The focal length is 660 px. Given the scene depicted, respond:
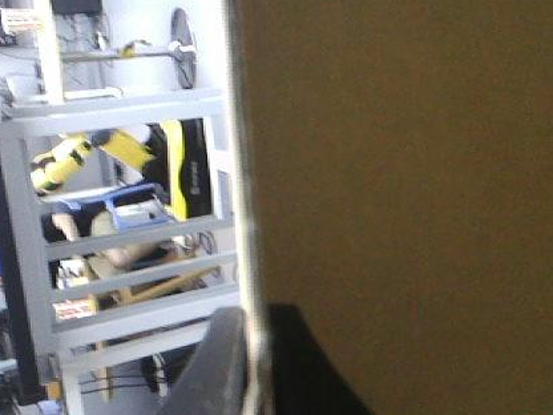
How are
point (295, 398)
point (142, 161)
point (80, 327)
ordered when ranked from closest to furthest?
point (295, 398) < point (80, 327) < point (142, 161)

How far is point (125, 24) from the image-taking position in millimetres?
4435

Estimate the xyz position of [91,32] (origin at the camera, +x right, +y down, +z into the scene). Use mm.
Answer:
(-1551, -1466, 5412)

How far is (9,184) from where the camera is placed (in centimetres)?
180.8

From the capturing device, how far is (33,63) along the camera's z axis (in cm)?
510.5

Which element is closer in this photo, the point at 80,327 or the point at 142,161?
the point at 80,327

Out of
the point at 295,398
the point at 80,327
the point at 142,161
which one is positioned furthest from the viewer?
the point at 142,161

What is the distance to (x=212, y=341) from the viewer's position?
0.10 m

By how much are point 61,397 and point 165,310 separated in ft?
1.34

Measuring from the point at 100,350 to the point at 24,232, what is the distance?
480mm

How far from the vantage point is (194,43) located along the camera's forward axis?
130.16 inches

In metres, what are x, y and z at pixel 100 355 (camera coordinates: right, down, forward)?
(-0.555, 0.467, 2.078)

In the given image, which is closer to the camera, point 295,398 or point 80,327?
point 295,398

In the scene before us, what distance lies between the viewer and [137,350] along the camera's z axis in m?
2.12

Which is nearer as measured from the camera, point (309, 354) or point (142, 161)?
point (309, 354)

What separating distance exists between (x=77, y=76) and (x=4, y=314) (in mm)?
3499

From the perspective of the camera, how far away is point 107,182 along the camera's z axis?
5.40m

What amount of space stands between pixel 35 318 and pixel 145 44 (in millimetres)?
2530

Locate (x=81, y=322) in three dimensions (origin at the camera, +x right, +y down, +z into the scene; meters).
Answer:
(-0.599, 0.354, 2.023)

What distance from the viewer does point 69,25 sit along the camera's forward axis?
17.608 ft

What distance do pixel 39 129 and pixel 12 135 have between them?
0.295 ft

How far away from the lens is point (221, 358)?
0.10 metres

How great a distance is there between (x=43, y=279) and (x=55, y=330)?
172mm
